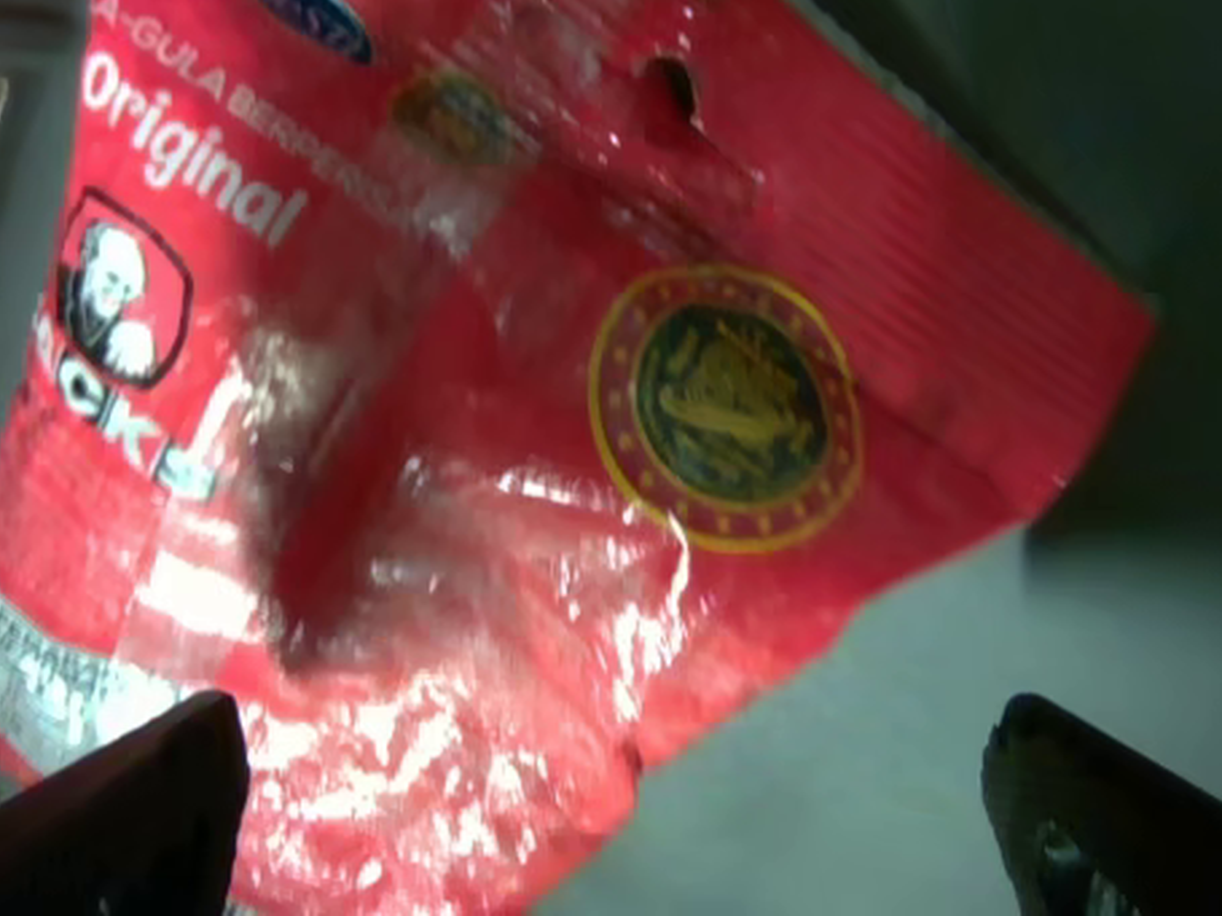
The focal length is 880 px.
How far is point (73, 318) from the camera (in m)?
0.093
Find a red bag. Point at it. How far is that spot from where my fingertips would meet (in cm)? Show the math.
Where the fingertips would meet: at (599, 742), depth ≈ 9.5 cm
Red bag: at (616, 353), depth ≈ 8.8 cm
Ahead = object depth - fingertip depth = 8.8 - 9.5 = -0.7 cm
Right of the fingertips ≈ 0.2 cm
Down from the fingertips ≈ -4.2 cm
Distance = √(ahead² + right² + down²) = √((-0.7)² + 0.2² + (-4.2)²) = 4.3 cm
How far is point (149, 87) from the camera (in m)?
0.083
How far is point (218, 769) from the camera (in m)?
0.094
